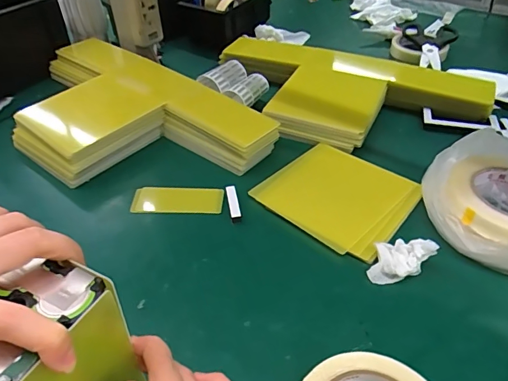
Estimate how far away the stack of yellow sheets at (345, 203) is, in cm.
49.4
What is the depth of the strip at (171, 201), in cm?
49.8
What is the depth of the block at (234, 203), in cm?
48.4
